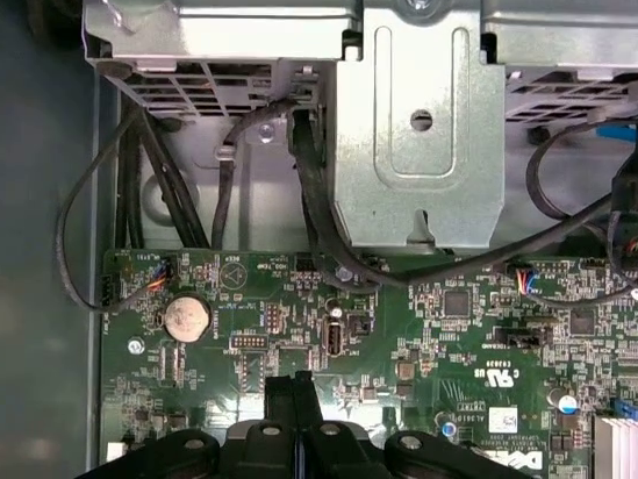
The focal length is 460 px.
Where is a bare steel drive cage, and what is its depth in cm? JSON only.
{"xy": [418, 97], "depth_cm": 12.9}
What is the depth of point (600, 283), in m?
0.210
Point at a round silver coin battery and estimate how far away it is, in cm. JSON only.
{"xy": [184, 319], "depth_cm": 20.5}
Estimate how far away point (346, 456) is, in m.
0.092
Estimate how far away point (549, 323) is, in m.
0.209
